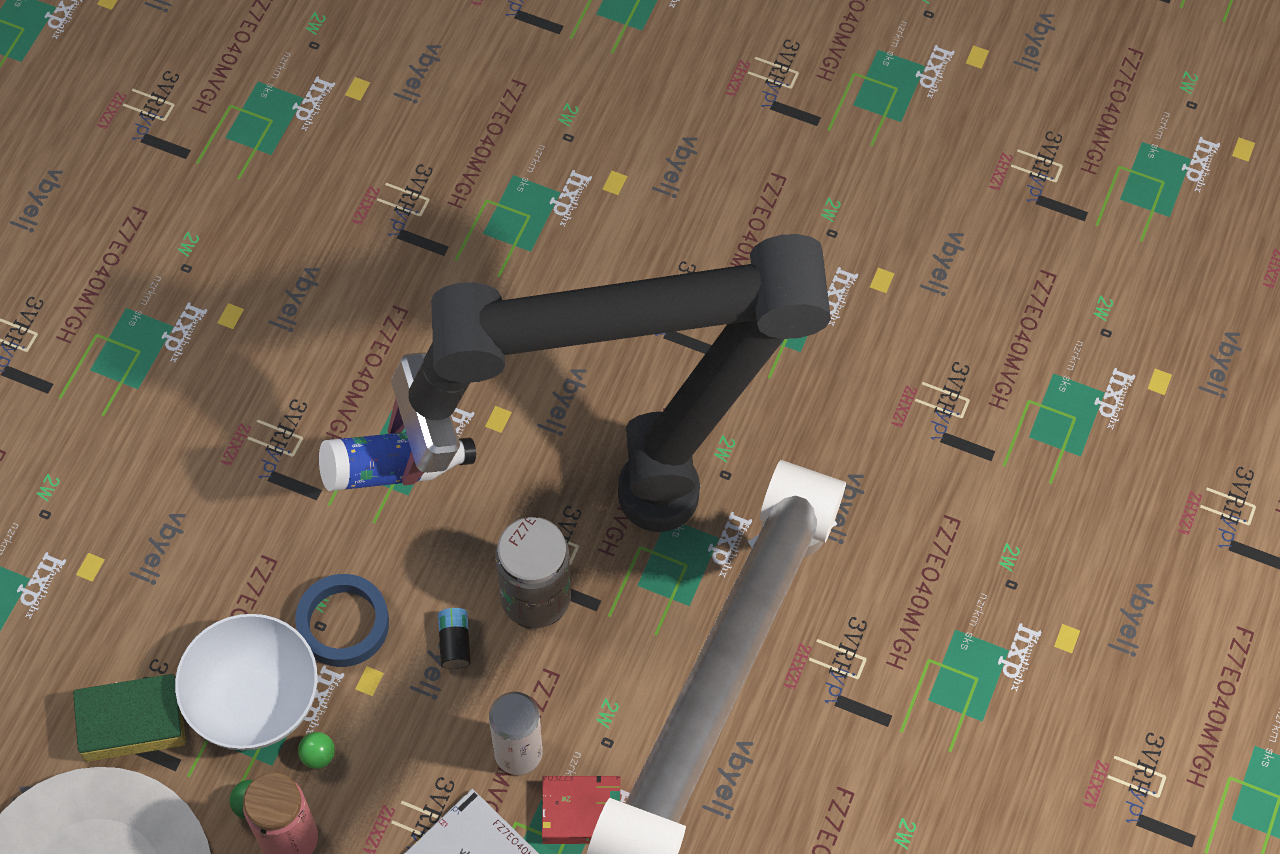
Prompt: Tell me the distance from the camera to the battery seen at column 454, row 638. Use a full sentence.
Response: From where the picture was taken, the battery seen at column 454, row 638 is about 8.6 feet away.

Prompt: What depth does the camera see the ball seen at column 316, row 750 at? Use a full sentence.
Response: The ball seen at column 316, row 750 is at a depth of 8.4 feet.

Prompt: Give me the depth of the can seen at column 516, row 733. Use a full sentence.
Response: The camera is separated from the can seen at column 516, row 733 by 8.1 feet.

